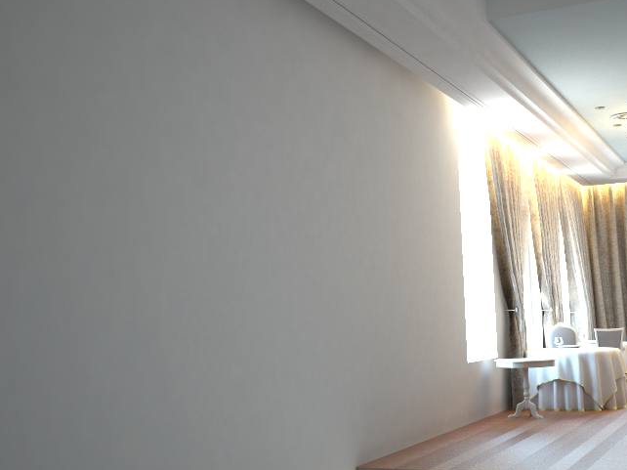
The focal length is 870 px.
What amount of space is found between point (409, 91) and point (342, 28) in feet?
5.84

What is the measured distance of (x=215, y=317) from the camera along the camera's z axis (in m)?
6.24

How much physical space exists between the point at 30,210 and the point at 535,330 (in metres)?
11.7

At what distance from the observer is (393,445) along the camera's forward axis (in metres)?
8.87

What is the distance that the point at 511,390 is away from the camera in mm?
12885

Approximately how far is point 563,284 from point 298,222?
11.0m

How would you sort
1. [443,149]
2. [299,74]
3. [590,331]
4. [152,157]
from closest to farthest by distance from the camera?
[152,157] → [299,74] → [443,149] → [590,331]

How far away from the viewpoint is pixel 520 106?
36.7ft

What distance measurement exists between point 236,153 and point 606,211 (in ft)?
43.8

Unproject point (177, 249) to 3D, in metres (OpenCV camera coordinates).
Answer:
(-0.91, 0.10, 5.90)

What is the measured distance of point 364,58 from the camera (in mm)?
8915

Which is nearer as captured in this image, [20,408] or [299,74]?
[20,408]

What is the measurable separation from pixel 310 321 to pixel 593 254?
473 inches

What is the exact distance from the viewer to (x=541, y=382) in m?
12.3

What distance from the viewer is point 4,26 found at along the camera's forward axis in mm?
4689

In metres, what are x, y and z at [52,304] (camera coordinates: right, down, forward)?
(-1.44, 0.38, 4.87)

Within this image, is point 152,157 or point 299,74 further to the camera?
point 299,74

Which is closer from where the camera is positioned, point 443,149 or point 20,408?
point 20,408

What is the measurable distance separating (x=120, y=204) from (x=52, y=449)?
1.50 m

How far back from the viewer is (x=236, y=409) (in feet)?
21.0

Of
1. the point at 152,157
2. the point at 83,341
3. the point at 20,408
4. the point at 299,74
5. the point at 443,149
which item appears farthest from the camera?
the point at 443,149

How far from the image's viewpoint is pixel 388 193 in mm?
9213

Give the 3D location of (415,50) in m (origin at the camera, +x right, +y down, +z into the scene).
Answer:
(1.04, -1.88, 8.74)
